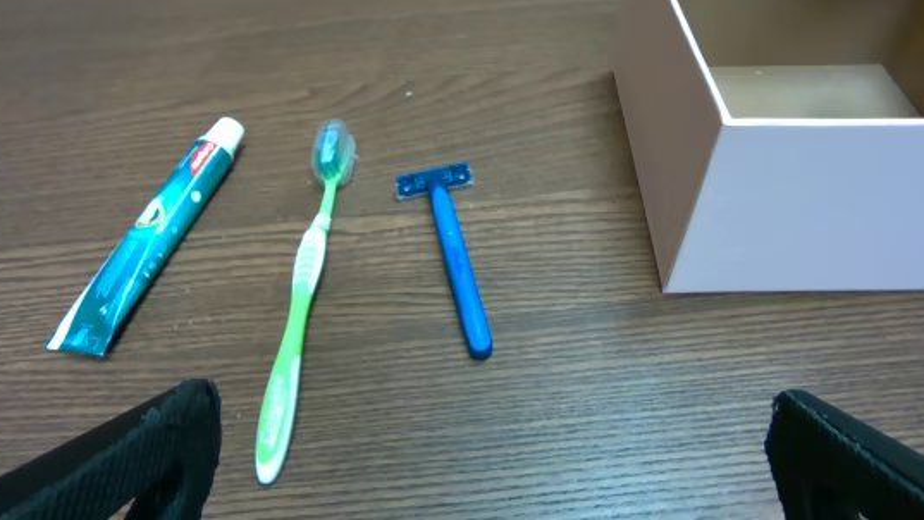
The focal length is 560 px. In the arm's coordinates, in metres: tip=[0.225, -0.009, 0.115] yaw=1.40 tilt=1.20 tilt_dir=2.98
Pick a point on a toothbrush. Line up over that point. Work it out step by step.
Toothbrush: pixel (334, 142)
Going straight down, the gripper lands: below the picture
Gap right in the picture ≈ -0.095 m
Gap up in the picture ≈ 0.197 m
Picture right, in the arm's axes = (cos(yaw), sin(yaw)) = (cos(1.40), sin(1.40)) = (0.170, 0.985)
Picture up, in the arm's axes = (-sin(yaw), cos(yaw)) = (-0.985, 0.170)
Move = gap right · picture right + gap up · picture up = -0.095 · (0.170, 0.985) + 0.197 · (-0.985, 0.170) = (-0.210, -0.060) m
New position = tip + move = (0.225, -0.009) + (-0.210, -0.060) = (0.015, -0.069) m
Length of the move = √((-0.210)² + (-0.060)²) = 0.218 m
Lined up already (within 0.02 m)? 0.218 ≥ 0.02, so no
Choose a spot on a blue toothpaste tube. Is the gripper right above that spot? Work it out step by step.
Blue toothpaste tube: pixel (93, 321)
Going straight down, the gripper lands: below the picture
Gap right in the picture ≈ -0.183 m
Gap up in the picture ≈ 0.090 m
Picture right, in the arm's axes = (cos(yaw), sin(yaw)) = (cos(1.40), sin(1.40)) = (0.170, 0.985)
Picture up, in the arm's axes = (-sin(yaw), cos(yaw)) = (-0.985, 0.170)
Move = gap right · picture right + gap up · picture up = -0.183 · (0.170, 0.985) + 0.090 · (-0.985, 0.170) = (-0.120, -0.165) m
New position = tip + move = (0.225, -0.009) + (-0.120, -0.165) = (0.105, -0.174) m
Length of the move = √((-0.120)² + (-0.165)²) = 0.204 m
Lined up (within 0.02 m)? 0.204 ≥ 0.02, so no
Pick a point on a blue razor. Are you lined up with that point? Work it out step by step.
Blue razor: pixel (434, 181)
Going straight down, the gripper lands: below the picture
Gap right in the picture ≈ -0.040 m
Gap up in the picture ≈ 0.180 m
Picture right, in the arm's axes = (cos(yaw), sin(yaw)) = (cos(1.40), sin(1.40)) = (0.170, 0.985)
Picture up, in the arm's axes = (-sin(yaw), cos(yaw)) = (-0.985, 0.170)
Move = gap right · picture right + gap up · picture up = -0.040 · (0.170, 0.985) + 0.180 · (-0.985, 0.170) = (-0.184, -0.009) m
New position = tip + move = (0.225, -0.009) + (-0.184, -0.009) = (0.041, -0.018) m
Length of the move = √((-0.184)² + (-0.009)²) = 0.184 m
Lined up (within 0.02 m)? 0.184 ≥ 0.02, so no
